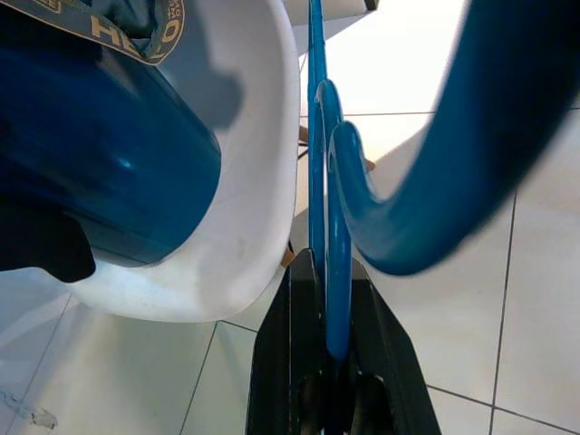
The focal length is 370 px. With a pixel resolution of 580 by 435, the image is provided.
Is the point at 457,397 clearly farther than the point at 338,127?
Yes

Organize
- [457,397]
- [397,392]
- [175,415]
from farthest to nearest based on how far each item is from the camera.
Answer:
1. [175,415]
2. [457,397]
3. [397,392]

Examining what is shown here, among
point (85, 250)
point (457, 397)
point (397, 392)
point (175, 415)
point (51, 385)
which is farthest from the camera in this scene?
point (51, 385)

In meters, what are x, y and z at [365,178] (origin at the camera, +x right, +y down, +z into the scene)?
(0.013, -0.005, 0.063)

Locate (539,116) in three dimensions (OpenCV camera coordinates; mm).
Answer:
(42, -15, 63)

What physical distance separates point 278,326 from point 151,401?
0.934m

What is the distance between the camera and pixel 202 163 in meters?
0.454

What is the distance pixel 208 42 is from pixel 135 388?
78.6 cm

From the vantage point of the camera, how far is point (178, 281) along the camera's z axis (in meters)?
0.445

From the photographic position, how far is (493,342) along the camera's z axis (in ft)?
2.017

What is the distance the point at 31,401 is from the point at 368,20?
137.3 cm

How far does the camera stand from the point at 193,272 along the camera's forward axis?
1.430 feet

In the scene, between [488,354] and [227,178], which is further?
[488,354]

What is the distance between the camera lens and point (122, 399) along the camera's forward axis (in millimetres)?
875

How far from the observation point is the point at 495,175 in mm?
61

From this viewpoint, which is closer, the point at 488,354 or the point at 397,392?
the point at 397,392

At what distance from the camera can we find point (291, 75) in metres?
0.410

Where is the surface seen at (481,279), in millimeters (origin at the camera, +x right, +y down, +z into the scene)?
(334, 126, 651)

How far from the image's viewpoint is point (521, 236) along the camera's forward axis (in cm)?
64.8

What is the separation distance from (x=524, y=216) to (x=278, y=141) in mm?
502

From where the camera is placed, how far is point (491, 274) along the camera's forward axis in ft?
2.126

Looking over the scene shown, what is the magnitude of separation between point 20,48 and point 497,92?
1.035 ft

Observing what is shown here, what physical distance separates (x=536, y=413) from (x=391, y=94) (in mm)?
658
